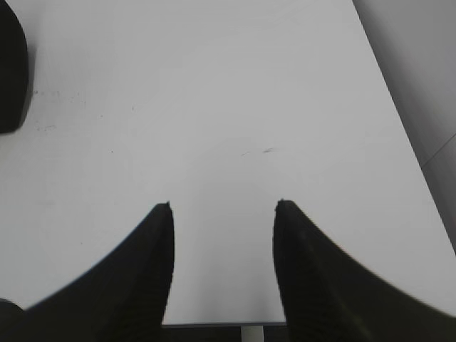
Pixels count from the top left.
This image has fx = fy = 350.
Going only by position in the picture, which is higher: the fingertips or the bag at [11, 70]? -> The bag at [11, 70] is higher in the picture.
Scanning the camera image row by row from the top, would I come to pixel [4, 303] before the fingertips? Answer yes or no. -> No.
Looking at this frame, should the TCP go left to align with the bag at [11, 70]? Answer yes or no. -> yes
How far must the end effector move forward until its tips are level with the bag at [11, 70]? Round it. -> 28 centimetres from the fingertips.
